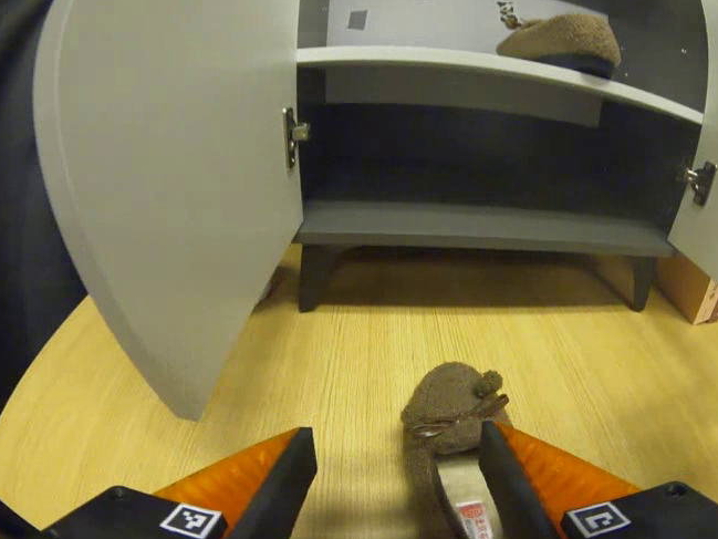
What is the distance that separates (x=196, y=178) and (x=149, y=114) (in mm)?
51

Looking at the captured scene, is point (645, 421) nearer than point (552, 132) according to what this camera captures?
Yes

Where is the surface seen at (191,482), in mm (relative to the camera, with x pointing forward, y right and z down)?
(91, -61, 82)

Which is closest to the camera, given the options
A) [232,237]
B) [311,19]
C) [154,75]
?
[154,75]

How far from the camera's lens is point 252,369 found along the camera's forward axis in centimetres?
33.9

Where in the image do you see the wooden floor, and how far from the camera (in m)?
(573, 361), 0.325 m

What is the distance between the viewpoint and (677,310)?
389mm

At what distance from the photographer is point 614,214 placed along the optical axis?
402 millimetres

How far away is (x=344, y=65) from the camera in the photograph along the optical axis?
0.297 m

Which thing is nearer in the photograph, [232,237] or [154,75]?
[154,75]

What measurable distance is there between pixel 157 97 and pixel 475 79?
528mm

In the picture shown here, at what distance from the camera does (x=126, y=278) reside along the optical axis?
0.114m

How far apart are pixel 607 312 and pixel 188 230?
48.9 cm

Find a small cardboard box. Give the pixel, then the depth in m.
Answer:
(690,287), 0.363 m

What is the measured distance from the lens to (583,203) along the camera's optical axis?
1.407 feet

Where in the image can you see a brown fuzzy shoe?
(451,475)

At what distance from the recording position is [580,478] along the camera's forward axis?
8.0cm

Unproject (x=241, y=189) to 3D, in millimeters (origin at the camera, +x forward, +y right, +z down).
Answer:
(214, -76, -58)

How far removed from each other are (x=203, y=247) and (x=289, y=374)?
208 mm

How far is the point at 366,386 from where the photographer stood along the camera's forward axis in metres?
0.320
